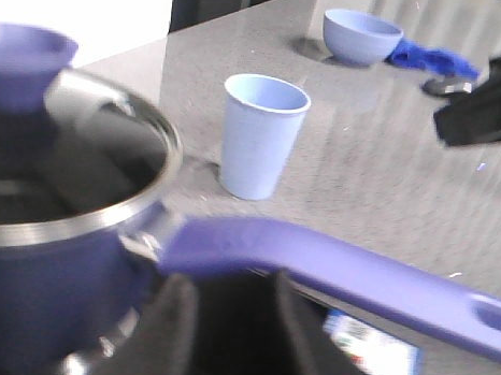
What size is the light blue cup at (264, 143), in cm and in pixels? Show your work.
Physical span ≈ 12.3 cm
Edges: (261, 199), (268, 76)
Apparent span = √((268 - 261)² + (199 - 76)²) = 123 px
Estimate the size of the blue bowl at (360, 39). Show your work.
Physical span ≈ 12.5 cm
Edges: (323, 30), (393, 48)
Apparent span = √((393 - 323)² + (48 - 30)²) = 72 px
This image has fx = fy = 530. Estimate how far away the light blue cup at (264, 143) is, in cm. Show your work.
Distance from the camera = focal length × physical span / apparent span = 530 × 12.3 / 123 = 53.0 cm
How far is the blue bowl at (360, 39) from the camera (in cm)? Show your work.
Distance from the camera = focal length × physical span / apparent span = 530 × 12.5 / 72 = 92.0 cm
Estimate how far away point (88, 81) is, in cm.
32.1
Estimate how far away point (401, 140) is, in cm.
70.3
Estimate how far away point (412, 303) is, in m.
0.192
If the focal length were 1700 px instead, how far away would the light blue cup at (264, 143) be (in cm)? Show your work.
Distance from the camera = focal length × physical span / apparent span = 1700 × 12.3 / 123 = 170.0 cm
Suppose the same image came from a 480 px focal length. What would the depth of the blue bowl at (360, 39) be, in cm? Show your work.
Distance from the camera = focal length × physical span / apparent span = 480 × 12.5 / 72 = 83.3 cm
